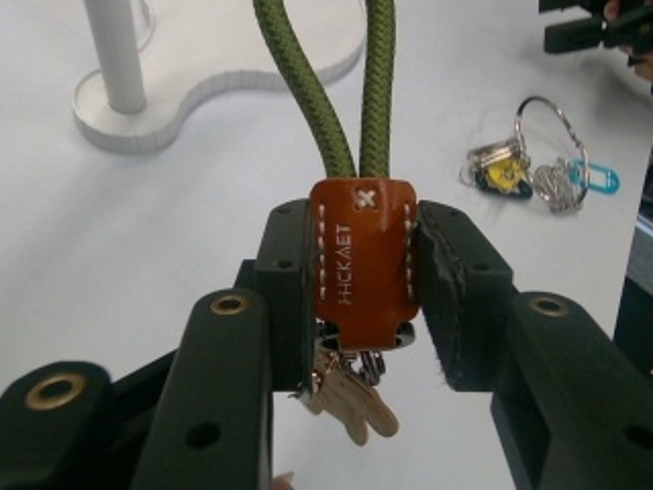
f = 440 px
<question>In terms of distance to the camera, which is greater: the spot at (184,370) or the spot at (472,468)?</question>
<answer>the spot at (472,468)</answer>
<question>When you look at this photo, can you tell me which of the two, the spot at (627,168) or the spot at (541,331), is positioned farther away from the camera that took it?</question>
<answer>the spot at (627,168)</answer>
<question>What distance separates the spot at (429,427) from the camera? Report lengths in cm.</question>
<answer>around 22.8 cm</answer>
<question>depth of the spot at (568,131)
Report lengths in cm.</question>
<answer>around 37.4 cm</answer>
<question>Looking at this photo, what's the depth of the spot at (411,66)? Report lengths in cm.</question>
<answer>around 36.0 cm</answer>
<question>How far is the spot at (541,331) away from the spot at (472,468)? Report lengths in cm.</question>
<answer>around 19.2 cm</answer>
